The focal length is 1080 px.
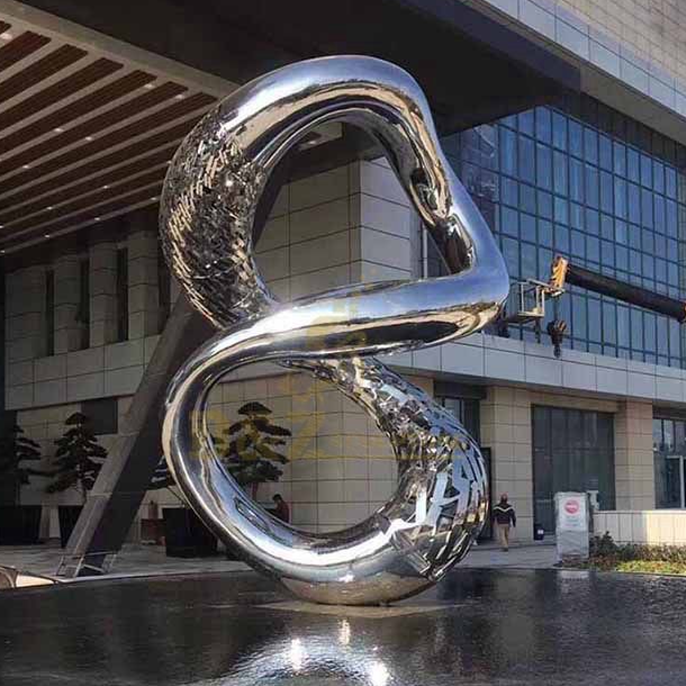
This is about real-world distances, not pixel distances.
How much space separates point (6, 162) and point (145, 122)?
3749 mm

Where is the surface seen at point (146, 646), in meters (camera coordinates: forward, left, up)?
(5.99, 1.10, -1.70)

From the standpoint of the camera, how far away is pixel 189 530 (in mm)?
23998

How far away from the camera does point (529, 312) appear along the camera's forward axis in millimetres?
28044

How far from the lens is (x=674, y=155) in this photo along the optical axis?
36670 millimetres

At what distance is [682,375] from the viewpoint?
112 ft

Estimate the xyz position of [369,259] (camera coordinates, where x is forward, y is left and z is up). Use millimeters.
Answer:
(23162, -566, 1795)

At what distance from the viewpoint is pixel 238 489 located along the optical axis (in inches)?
273

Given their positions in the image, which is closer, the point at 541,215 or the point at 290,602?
the point at 290,602

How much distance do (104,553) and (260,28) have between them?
924 cm

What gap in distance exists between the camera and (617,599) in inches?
316

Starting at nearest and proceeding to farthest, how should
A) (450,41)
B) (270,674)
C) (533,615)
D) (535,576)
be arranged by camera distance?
(270,674) < (533,615) < (535,576) < (450,41)

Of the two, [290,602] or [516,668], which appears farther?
[290,602]

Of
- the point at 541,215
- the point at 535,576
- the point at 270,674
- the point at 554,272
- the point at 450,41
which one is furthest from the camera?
the point at 541,215

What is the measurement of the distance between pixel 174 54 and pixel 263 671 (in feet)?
43.0

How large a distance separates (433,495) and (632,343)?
91.8 ft

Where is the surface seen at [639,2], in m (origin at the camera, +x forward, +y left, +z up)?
(35.21, -9.58, 10.99)

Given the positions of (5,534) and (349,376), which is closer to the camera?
(349,376)

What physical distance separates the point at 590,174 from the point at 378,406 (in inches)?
1047

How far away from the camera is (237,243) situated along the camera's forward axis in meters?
7.05

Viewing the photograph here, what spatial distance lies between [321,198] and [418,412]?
17316mm

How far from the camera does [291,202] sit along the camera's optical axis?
24605mm

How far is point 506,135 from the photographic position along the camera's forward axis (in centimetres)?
2895
